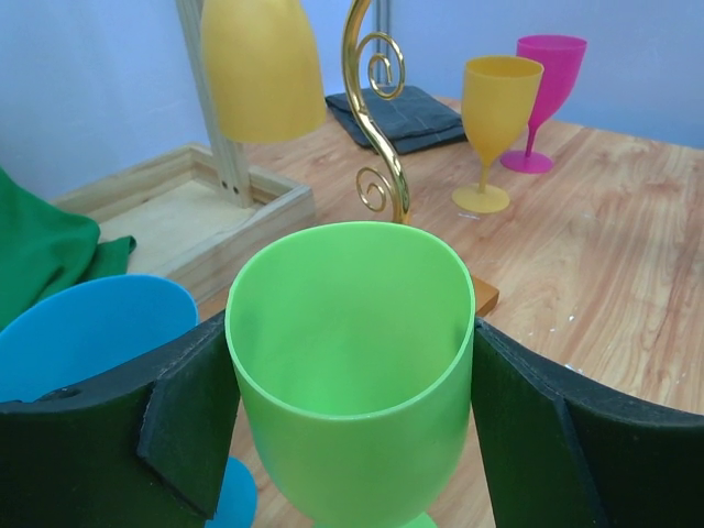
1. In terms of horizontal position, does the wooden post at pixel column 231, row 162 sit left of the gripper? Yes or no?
yes
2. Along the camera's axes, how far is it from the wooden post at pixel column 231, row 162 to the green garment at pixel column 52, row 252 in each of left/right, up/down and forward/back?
left by 14.8 centimetres, then down by 11.4 centimetres, then back by 10.3 centimetres
